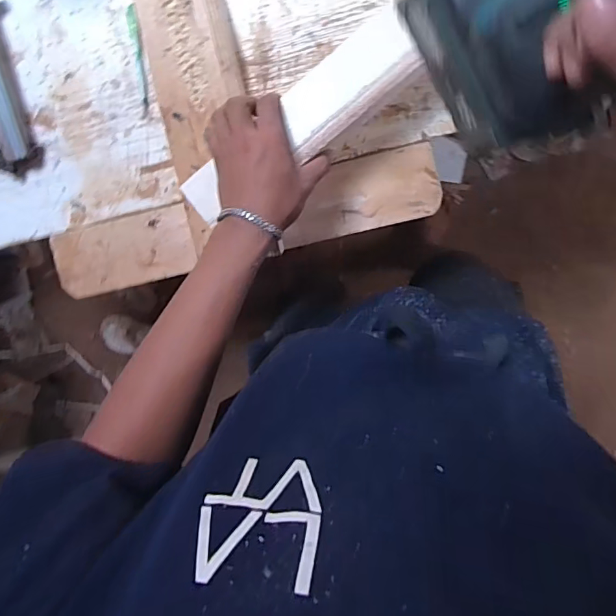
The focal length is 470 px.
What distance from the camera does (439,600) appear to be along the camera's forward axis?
23.3 centimetres

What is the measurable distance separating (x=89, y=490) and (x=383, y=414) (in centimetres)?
21.1

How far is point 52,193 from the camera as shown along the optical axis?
57.0 cm

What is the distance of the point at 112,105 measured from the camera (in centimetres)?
53.1

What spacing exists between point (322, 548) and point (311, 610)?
0.027 meters

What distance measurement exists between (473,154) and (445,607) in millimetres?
1293

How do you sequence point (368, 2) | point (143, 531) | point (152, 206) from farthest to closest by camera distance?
point (152, 206)
point (368, 2)
point (143, 531)

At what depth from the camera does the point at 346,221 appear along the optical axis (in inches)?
22.04

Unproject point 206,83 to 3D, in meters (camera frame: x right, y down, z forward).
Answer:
(-0.121, -0.269, 0.505)

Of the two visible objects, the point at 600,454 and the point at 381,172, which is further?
the point at 381,172

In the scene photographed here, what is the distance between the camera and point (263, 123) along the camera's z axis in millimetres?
433

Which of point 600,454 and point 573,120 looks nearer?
point 573,120

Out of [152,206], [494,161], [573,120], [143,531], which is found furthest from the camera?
[494,161]

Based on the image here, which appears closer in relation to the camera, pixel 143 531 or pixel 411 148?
pixel 143 531

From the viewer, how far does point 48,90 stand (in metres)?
0.529

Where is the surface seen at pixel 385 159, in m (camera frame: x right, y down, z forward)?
(0.091, -0.182, 0.539)

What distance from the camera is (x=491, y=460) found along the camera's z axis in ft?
1.136

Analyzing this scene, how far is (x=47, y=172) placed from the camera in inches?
22.20

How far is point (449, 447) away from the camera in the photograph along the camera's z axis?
35.2 cm

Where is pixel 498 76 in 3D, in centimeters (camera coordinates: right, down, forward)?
(11.5, -14.3, 26.9)

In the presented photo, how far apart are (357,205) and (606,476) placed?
33.8 centimetres

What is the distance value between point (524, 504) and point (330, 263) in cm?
113.8

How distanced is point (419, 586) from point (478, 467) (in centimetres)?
11.8
